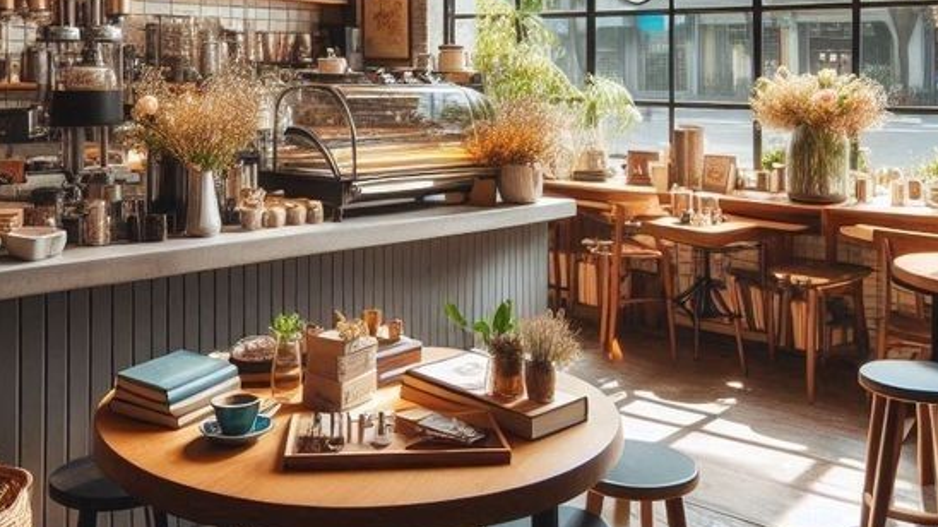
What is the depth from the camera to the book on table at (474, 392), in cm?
222.9
